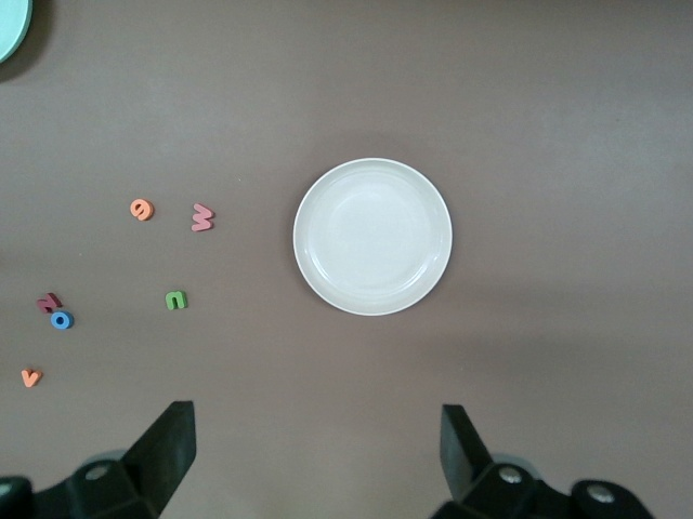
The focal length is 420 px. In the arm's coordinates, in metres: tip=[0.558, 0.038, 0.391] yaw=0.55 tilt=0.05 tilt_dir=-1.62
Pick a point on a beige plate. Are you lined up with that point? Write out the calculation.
Beige plate: at (371, 236)
Spot straight below the gripper: (345, 261)
Gap right in the picture ≈ 0.035 m
Gap up in the picture ≈ 0.032 m
Picture right, in the arm's axes = (cos(yaw), sin(yaw)) = (cos(0.55), sin(0.55)) = (0.853, 0.523)
Picture up, in the arm's axes = (-sin(yaw), cos(yaw)) = (-0.523, 0.853)
Move = gap right * picture right + gap up * picture up = 0.035 * (0.853, 0.523) + 0.032 * (-0.523, 0.853) = (0.013, 0.046) m
Goal = tip + move = (0.558, 0.038) + (0.013, 0.046) = (0.571, 0.084) m
Length of the move = sqrt(0.013^2 + 0.046^2) = 0.048 m
Lined up (within 0.02 m)? 0.048 >= 0.02, so no
